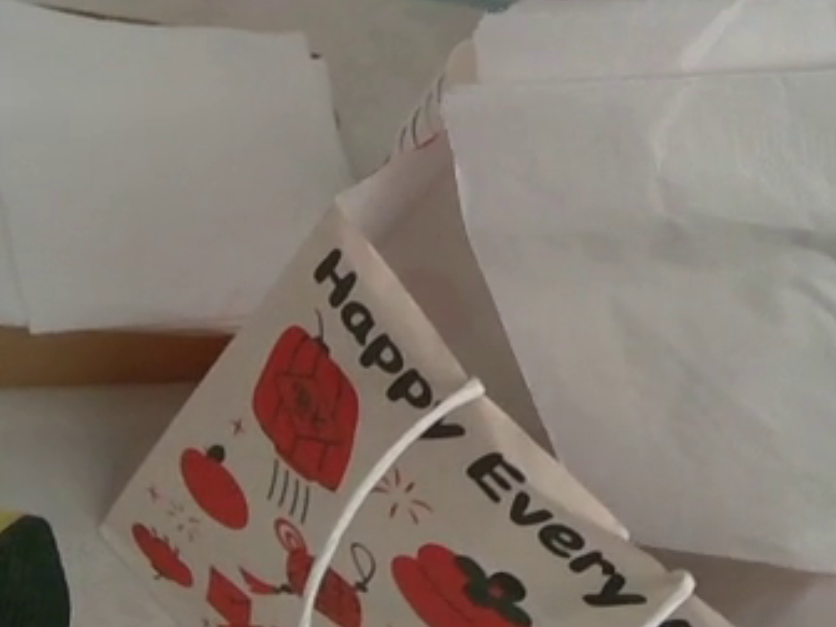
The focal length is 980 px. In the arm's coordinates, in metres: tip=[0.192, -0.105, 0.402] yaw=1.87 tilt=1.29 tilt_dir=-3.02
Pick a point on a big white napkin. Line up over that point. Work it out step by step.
Big white napkin: at (802, 264)
Spot straight below the gripper: below the image
Error right in the image ≈ 0.125 m
Error up in the image ≈ 0.134 m
Image right, in the arm's axes = (cos(yaw), sin(yaw)) = (cos(1.87), sin(1.87)) = (-0.295, 0.956)
Image up, in the arm's axes = (-sin(yaw), cos(yaw)) = (-0.956, -0.295)
Move = error right * image right + error up * image up = 0.125 * (-0.295, 0.956) + 0.134 * (-0.956, -0.295) = (-0.165, 0.080) m
Goal = tip + move = (0.192, -0.105) + (-0.165, 0.080) = (0.027, -0.025) m
Length of the move = sqrt((-0.165)^2 + 0.080^2) = 0.183 m
Lined up before the move (within 0.02 m)? 0.183 >= 0.02, so no
